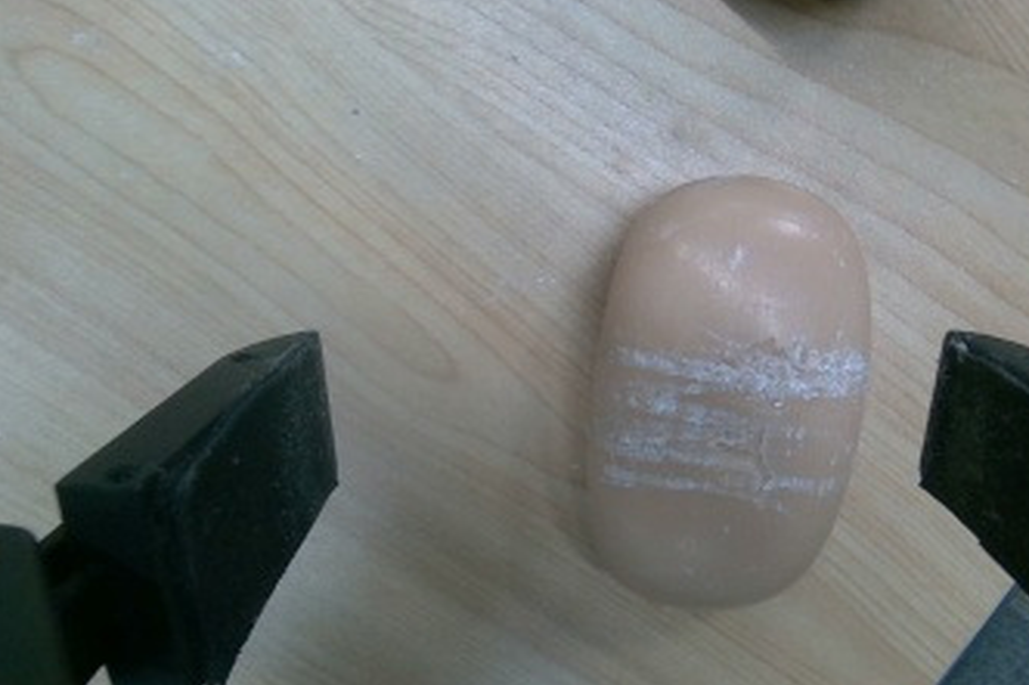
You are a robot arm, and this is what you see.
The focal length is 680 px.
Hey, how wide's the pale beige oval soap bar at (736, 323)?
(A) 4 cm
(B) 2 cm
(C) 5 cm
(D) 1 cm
C
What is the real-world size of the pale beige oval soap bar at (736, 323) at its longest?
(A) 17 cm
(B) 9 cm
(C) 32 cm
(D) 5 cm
B
